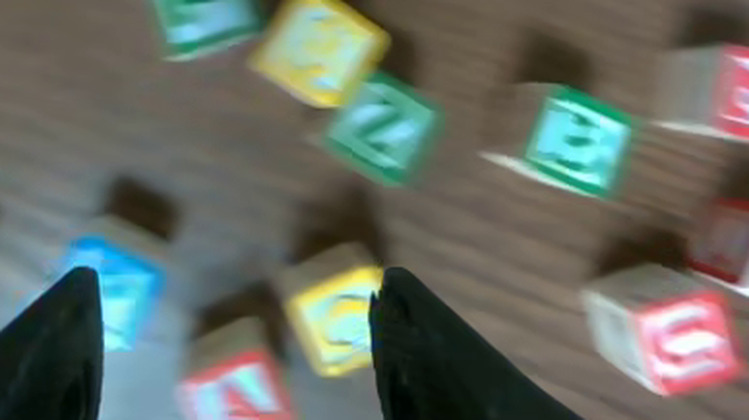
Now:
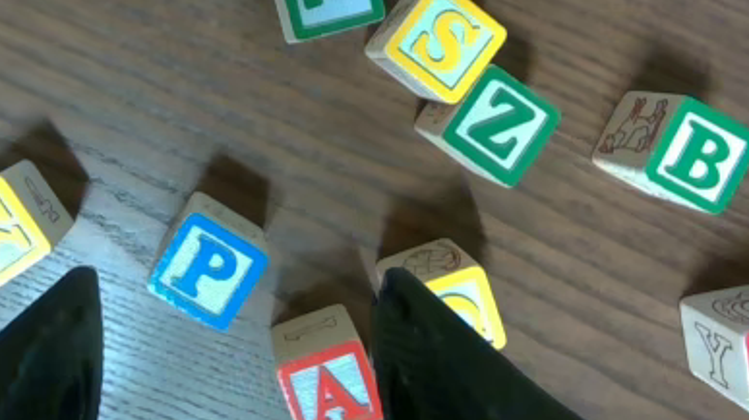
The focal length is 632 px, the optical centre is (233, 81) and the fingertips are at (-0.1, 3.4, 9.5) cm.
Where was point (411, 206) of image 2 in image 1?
[314, 212]
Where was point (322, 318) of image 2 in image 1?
[232, 330]
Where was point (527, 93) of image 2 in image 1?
[410, 93]
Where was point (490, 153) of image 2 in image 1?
[381, 154]
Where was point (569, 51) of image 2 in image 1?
[453, 49]
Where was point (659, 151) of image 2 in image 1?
[538, 140]
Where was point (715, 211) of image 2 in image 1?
[604, 195]
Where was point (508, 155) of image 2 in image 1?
[399, 155]
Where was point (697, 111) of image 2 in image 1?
[572, 98]
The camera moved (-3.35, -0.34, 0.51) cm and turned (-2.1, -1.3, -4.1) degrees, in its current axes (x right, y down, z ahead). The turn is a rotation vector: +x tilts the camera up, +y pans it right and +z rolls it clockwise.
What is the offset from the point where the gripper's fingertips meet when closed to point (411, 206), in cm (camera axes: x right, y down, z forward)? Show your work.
In image 1: (314, 212)
Lens distortion: small
With the camera's turn undone = (314, 212) rotated by (2.1, 1.3, 4.1) degrees = (319, 194)
Parallax in x = 319 − 411 = -92 px
Pixels from centre = 319 − 233 = 86 px
Depth = (focal length × move right − pixels from centre × move ahead) / parallax = (632 × (-3.35) − 86 × 0.51) / (-92) = (-2117.2 − 43.86) / (-92) = -2161.06 / (-92) = 23.5 cm
Right of the camera = (x − centre x) × depth / focal length = (411 − 233) × 23.5 / 632 = 6.6 cm
Down from the camera = (y − centre y) × depth / focal length = (206 − 81) × 23.5 / 632 = 4.6 cm
From the fingertips = (right, down, depth) − fingertips = (6.6, 4.6, 23.5) − (-0.1, 3.4, 9.5) = (6.7, 1.2, 14.0) cm
Would the fingertips close on that exact spot? no
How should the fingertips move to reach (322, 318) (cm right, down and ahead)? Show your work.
In image 1: (232, 330)
Lens distortion: small
With the camera's turn undone = (232, 330) rotated by (2.1, 1.3, 4.1) degrees = (230, 303)
Parallax in x = 230 − 322 = -92 px
Pixels from centre = 230 − 233 = -3 px
Depth = (focal length × move right − pixels from centre × move ahead) / parallax = (632 × (-3.35) − (-3) × 0.51) / (-92) = (-2117.2 − (-1.53)) / (-92) = -2115.67 / (-92) = 23.0 cm
Right of the camera = (x − centre x) × depth / focal length = (322 − 233) × 23.0 / 632 = 3.2 cm
Down from the camera = (y − centre y) × depth / focal length = (318 − 81) × 23.0 / 632 = 8.6 cm
From the fingertips = (right, down, depth) − fingertips = (3.2, 8.6, 23.0) − (-0.1, 3.4, 9.5) = (3.3, 5.2, 13.5) cm
Would the fingertips close on that exact spot? no
